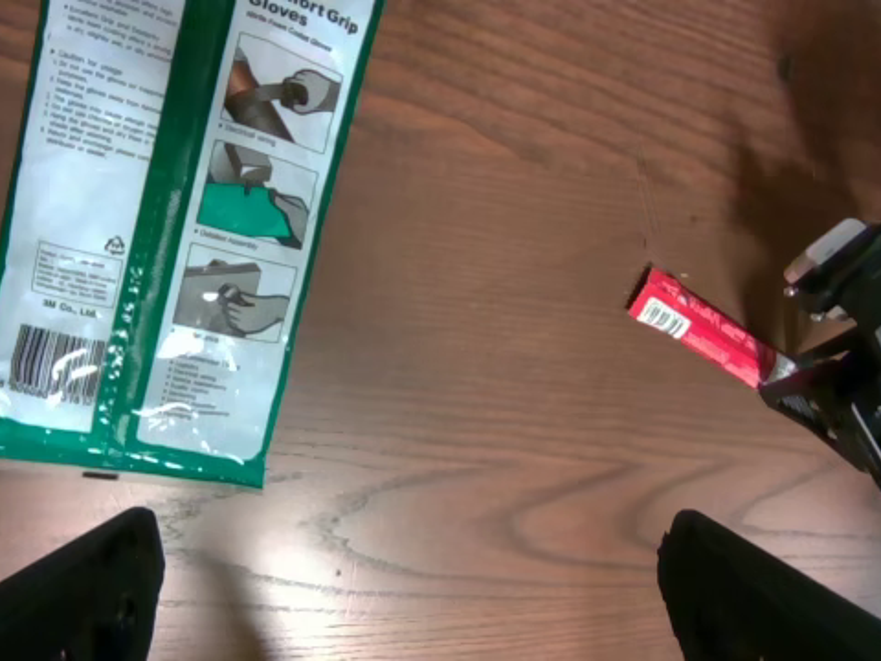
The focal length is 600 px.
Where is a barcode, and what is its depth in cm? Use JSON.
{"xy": [57, 358], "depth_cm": 26.5}
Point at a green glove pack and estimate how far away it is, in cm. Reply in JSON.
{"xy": [191, 92], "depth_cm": 25.9}
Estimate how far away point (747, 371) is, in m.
0.398
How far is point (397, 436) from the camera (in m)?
0.340
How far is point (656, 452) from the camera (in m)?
0.399
